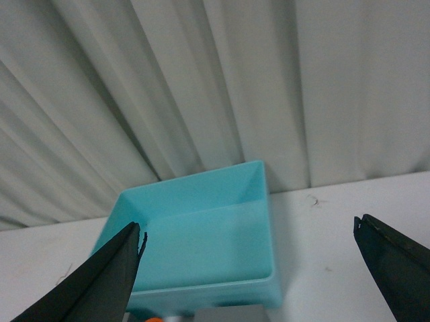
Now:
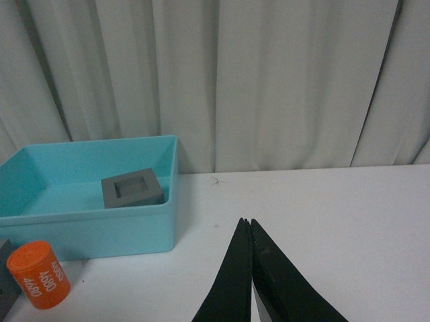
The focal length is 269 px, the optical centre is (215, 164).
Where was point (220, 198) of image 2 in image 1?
[324, 226]
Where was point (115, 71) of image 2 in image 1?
[186, 111]
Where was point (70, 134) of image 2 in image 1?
[156, 173]
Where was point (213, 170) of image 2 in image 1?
[309, 185]
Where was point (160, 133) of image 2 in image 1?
[243, 159]
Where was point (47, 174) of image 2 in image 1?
[144, 211]
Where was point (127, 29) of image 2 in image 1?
[189, 66]
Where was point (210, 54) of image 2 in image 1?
[290, 67]
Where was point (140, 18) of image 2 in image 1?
[200, 50]
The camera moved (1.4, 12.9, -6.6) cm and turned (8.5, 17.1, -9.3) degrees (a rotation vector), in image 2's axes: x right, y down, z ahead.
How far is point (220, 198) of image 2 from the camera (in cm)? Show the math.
Match in image 1: (324, 226)
Lens distortion: small
With the camera's turn undone = (324, 226) rotated by (-8.5, -17.1, 9.3) degrees = (227, 275)
Disparity in y = 275 - 198 = 77 px
Pixels from centre = 275 - 164 = 111 px
Depth = (focal length * move down - pixels from centre * move ahead) / disparity = (269 * 12.9 - 111 * (-6.6)) / 77 = (3470.1 - (-732.6)) / 77 = 4202.7 / 77 = 54.6 cm
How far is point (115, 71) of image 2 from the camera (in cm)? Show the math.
Match in image 1: (186, 111)
Lens distortion: small
With the camera's turn undone = (186, 111) rotated by (-8.5, -17.1, 9.3) degrees = (108, 138)
Disparity in y = 138 - 71 = 67 px
Pixels from centre = 138 - 164 = -26 px
Depth = (focal length * move down - pixels from centre * move ahead) / disparity = (269 * 12.9 - (-26) * (-6.6)) / 67 = (3470.1 - 171.6) / 67 = 3298.5 / 67 = 49.2 cm
